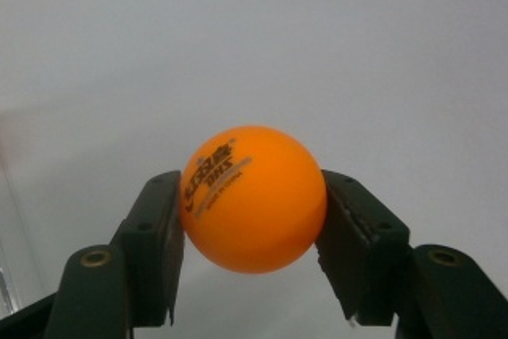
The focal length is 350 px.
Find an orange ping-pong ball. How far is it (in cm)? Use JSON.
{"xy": [253, 202], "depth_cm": 7.6}
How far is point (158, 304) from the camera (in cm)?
7.4
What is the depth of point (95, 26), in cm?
24.8
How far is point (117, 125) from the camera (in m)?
0.214
